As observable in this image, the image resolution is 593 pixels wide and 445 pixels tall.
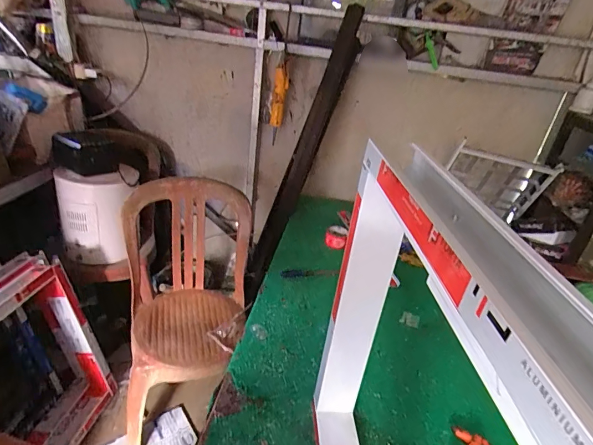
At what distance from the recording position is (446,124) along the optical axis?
162.3cm

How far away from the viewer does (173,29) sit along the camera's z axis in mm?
1314

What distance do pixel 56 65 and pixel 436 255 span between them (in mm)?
1511

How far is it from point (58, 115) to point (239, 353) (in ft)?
3.366

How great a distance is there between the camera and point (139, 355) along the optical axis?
3.686 ft

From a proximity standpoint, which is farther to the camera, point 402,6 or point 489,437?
point 402,6

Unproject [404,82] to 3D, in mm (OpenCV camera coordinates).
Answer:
(422, -543, 1507)

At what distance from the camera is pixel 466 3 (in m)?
1.352

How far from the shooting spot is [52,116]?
50.85 inches

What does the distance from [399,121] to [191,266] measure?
1103 millimetres

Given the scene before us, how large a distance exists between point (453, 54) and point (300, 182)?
76.2 cm

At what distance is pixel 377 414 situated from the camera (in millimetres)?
817

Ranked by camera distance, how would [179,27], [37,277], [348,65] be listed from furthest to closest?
[348,65], [179,27], [37,277]

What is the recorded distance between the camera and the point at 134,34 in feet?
4.251

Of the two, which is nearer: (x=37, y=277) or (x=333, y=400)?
(x=333, y=400)

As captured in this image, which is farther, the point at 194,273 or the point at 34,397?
the point at 194,273

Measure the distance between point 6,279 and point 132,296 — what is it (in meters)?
0.339

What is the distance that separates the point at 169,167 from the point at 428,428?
138.9 centimetres

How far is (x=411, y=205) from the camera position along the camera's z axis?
0.384 meters

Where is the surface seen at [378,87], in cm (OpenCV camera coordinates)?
(32.0, -52.3, 150.5)

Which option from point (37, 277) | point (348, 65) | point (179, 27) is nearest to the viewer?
point (37, 277)

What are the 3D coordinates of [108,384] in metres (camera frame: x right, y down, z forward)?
(-0.664, 0.570, 1.365)

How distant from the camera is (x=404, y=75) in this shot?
1.489 metres
